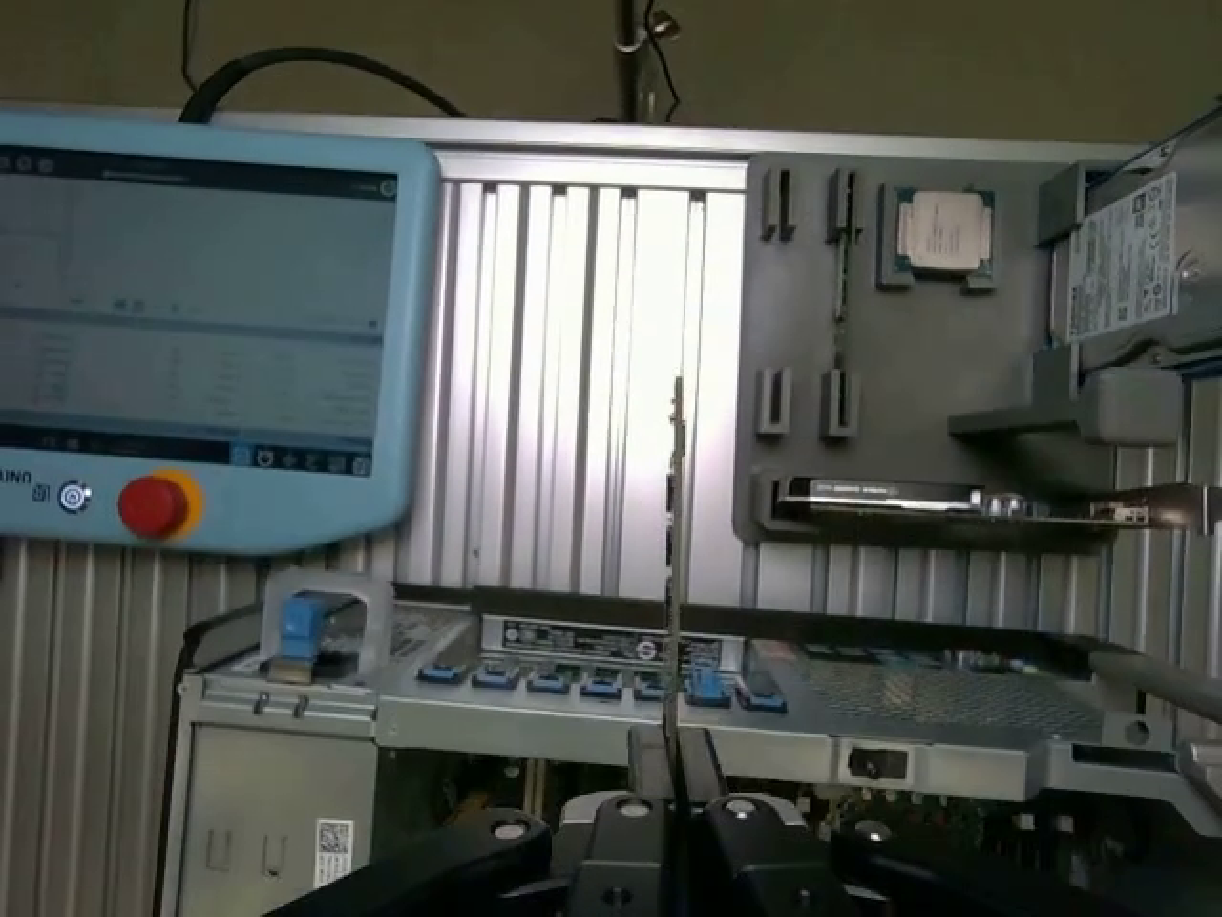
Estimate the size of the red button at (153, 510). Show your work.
Actual size ~ 3.1 cm
Edges: (153, 476), (153, 537)
Size in the image = 537 - 476 = 61 px
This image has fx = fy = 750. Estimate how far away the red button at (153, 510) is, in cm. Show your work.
Depth = focal length * actual size / size in the image = 750 * 3.1 / 61 = 38.1 cm
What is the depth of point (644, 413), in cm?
42.9
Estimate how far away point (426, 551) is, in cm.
43.1
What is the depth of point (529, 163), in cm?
43.0
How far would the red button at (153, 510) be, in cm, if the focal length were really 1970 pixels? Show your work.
Depth = focal length * actual size / size in the image = 1970 * 3.1 / 61 = 100.1 cm
